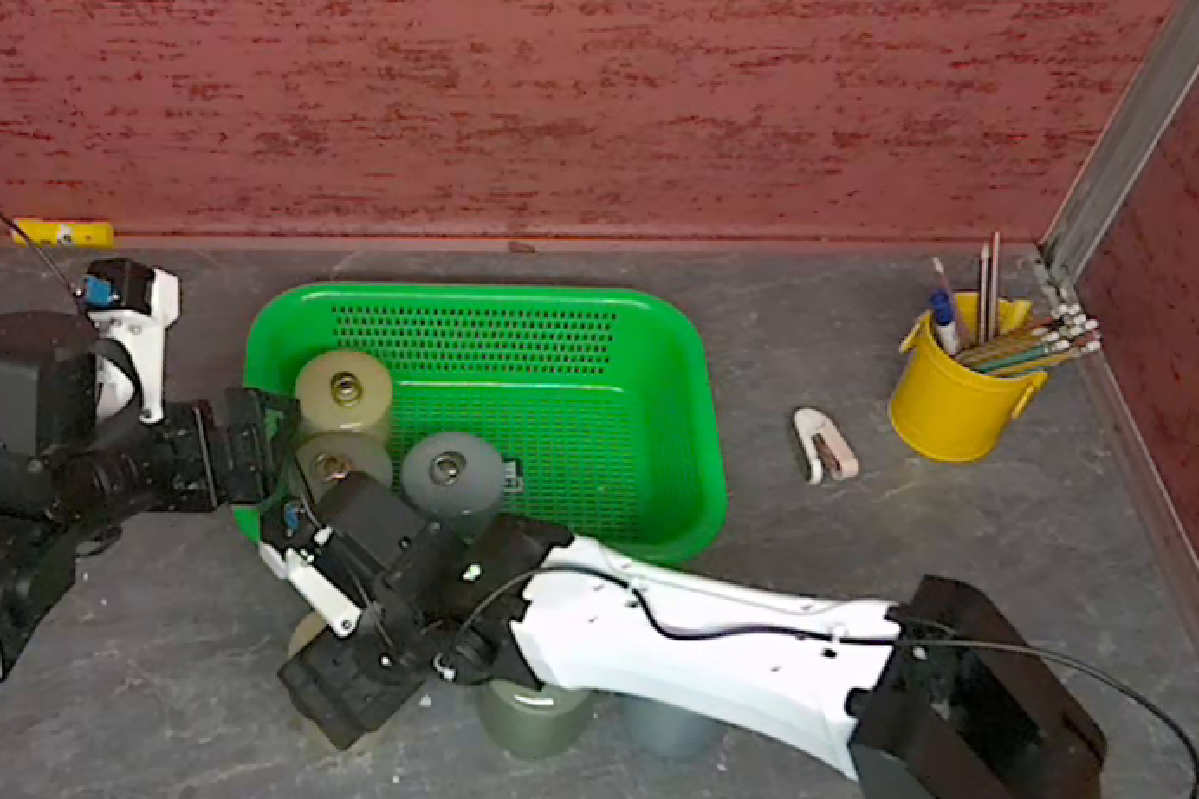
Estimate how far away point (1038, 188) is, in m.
1.22
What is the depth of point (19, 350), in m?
0.60
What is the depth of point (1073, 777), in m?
0.52
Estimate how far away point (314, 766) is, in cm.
90.5
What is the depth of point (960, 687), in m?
0.55
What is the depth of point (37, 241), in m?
1.24
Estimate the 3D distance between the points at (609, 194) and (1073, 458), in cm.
47.5
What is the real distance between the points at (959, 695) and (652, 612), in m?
0.14
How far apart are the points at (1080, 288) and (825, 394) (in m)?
0.35
